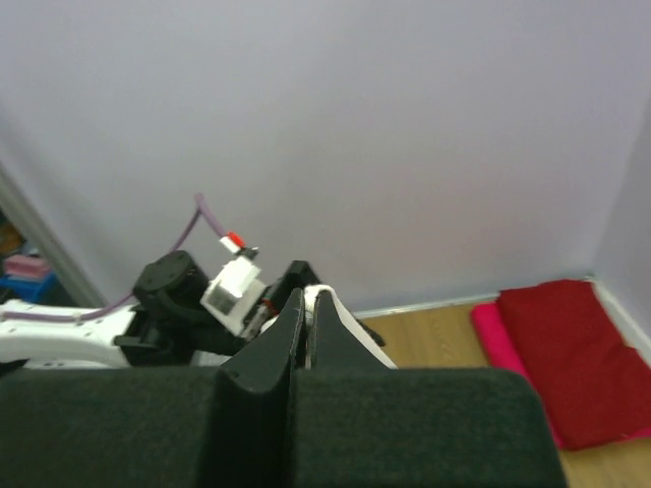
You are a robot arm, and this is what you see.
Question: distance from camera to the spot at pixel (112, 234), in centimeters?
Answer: 72.5 centimeters

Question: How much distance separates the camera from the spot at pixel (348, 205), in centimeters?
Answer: 71.6 centimeters

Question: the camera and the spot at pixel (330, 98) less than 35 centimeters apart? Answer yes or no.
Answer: no

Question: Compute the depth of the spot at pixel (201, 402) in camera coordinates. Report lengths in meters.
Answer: 0.034 meters

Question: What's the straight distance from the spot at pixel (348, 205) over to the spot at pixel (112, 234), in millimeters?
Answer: 434 millimeters

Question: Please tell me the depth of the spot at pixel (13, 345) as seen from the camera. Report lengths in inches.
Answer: 17.7 inches

